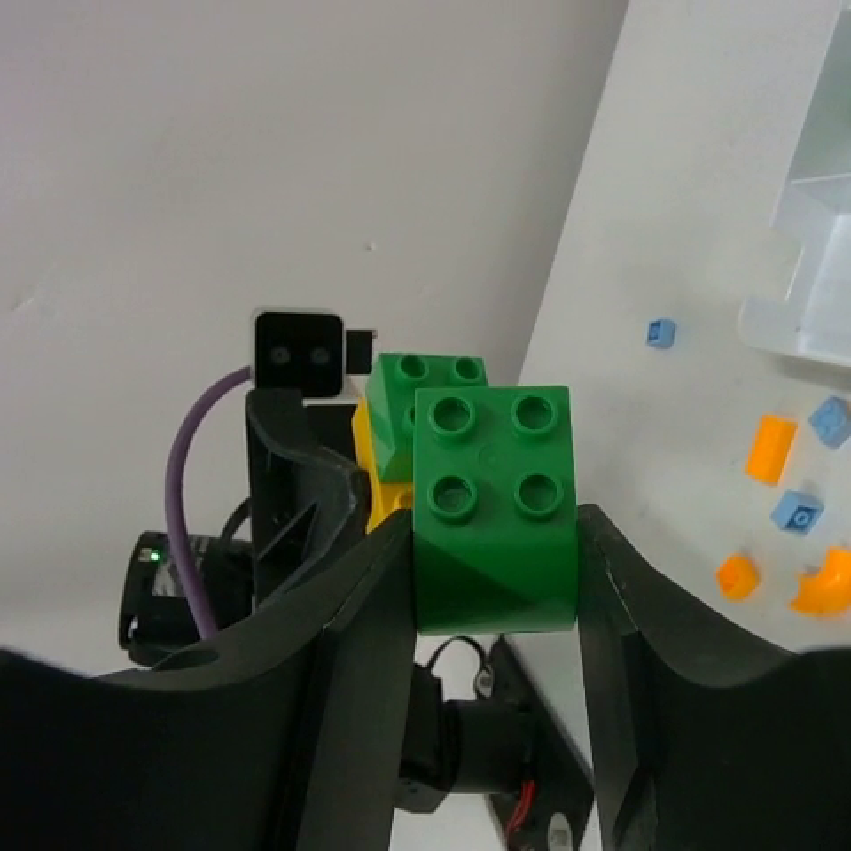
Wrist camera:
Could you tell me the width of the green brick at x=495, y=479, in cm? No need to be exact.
3 centimeters
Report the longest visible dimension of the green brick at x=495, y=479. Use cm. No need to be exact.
5 centimeters
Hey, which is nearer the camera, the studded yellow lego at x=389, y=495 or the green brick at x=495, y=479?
The green brick
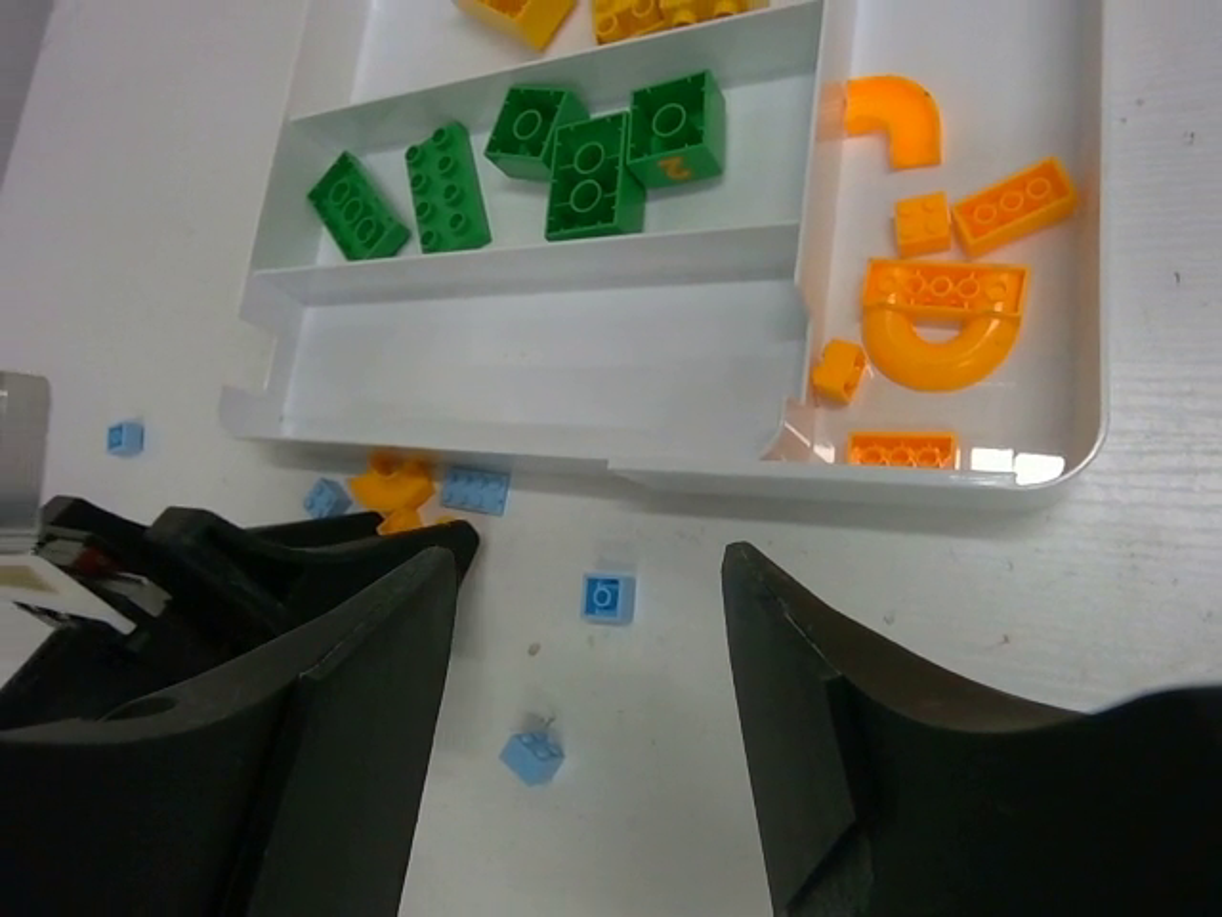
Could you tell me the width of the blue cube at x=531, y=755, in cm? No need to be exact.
2 centimeters
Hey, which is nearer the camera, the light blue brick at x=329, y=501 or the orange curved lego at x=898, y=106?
The orange curved lego
